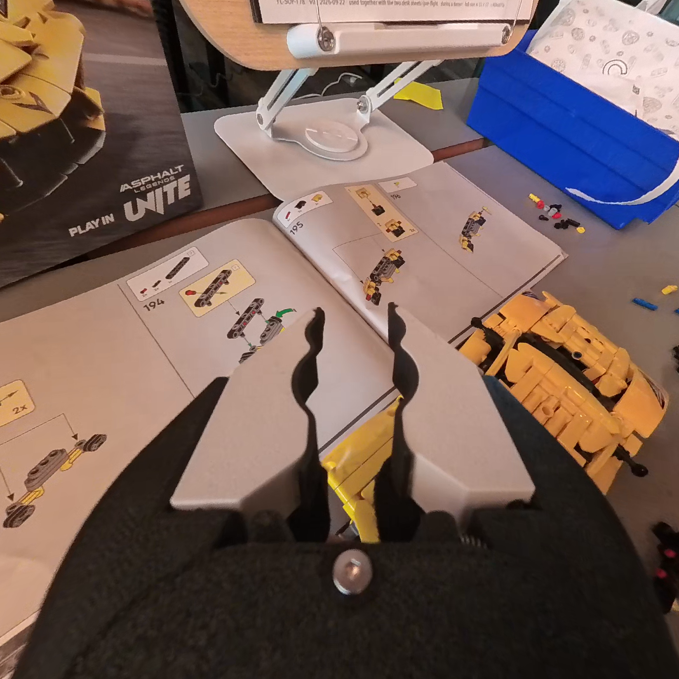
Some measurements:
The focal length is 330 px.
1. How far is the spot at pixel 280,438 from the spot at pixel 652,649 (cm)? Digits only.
6.9
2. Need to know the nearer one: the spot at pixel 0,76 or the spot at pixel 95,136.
spot at pixel 0,76
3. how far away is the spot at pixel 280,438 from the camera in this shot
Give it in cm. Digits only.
7.7
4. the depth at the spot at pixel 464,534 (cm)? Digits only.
6.4
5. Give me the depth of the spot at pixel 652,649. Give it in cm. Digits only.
4.2
